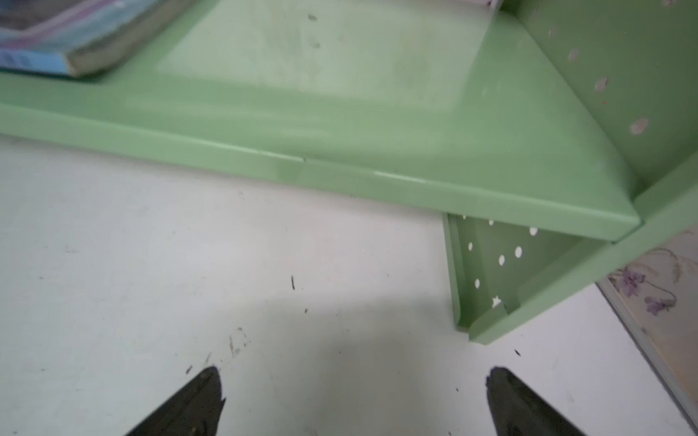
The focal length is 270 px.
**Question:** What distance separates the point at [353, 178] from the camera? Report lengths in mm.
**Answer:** 82 millimeters

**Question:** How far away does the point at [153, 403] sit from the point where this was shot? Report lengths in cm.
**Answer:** 14.2 centimeters

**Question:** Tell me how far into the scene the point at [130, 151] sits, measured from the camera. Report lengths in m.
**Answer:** 0.081 meters

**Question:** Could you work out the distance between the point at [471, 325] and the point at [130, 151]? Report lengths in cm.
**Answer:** 19.9 centimeters

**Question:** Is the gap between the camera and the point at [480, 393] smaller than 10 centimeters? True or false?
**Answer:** False

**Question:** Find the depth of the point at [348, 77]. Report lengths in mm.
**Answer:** 112 millimeters

